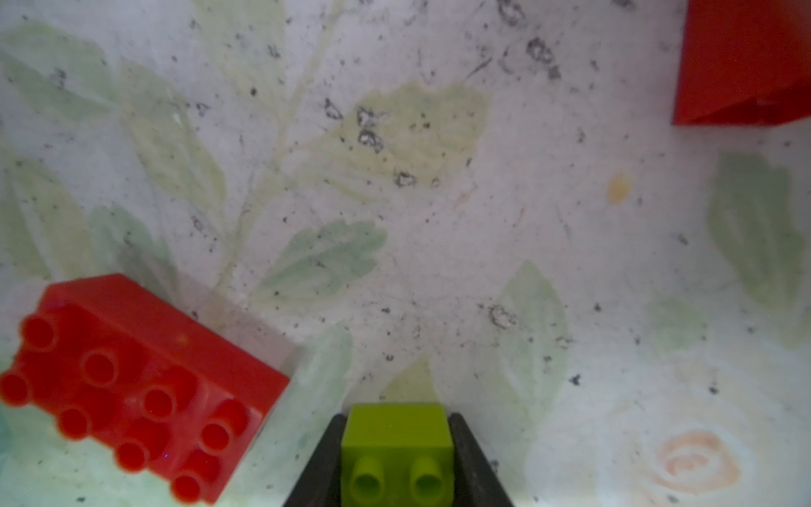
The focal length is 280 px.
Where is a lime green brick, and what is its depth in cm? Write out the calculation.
Position in the image: (395, 444)
Opposite edges: (341, 455), (453, 455)
Apparent size = 453 − 341 = 112 px
Actual size ≈ 3.0 cm
Depth = focal length × actual size ÷ apparent size = 280 × 3.0 ÷ 112 = 7.5 cm
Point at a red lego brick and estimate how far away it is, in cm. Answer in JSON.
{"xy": [139, 381], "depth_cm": 7.7}
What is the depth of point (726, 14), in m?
0.072
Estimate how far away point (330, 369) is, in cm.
9.4
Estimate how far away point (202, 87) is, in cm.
8.4
